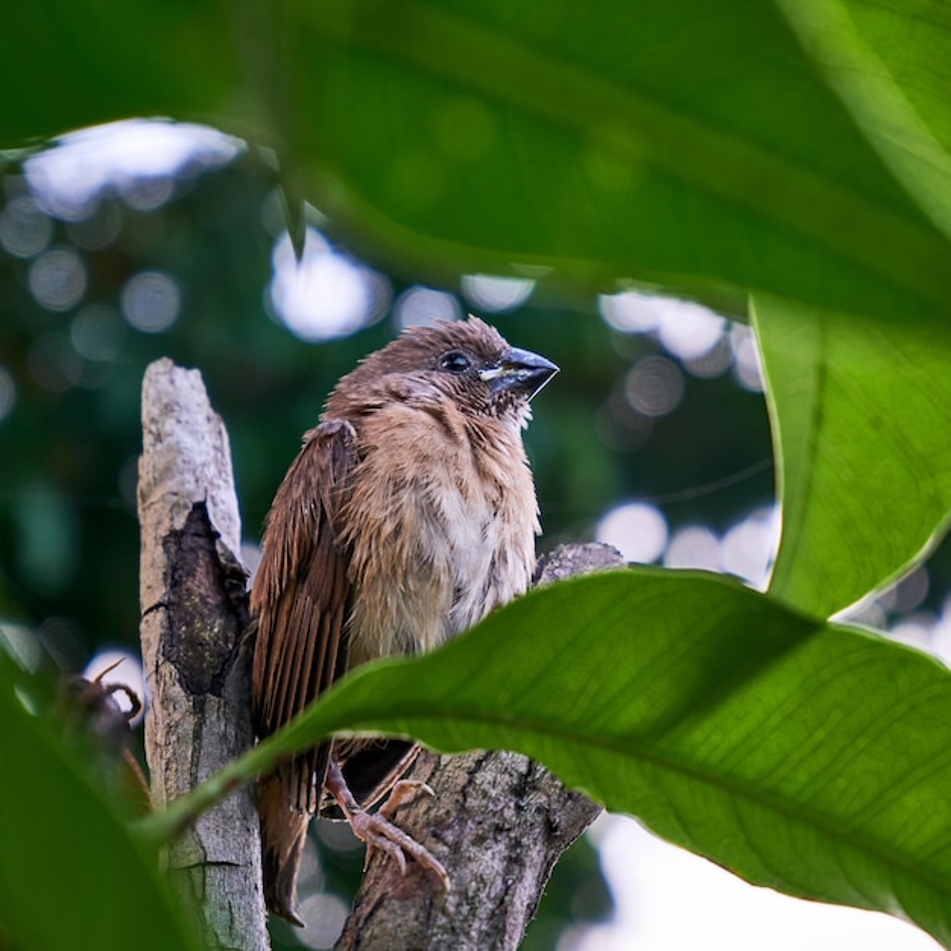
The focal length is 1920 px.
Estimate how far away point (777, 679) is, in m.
0.169
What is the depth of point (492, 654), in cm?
16.4
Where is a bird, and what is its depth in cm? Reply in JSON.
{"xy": [388, 562], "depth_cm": 30.1}
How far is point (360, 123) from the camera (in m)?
0.134
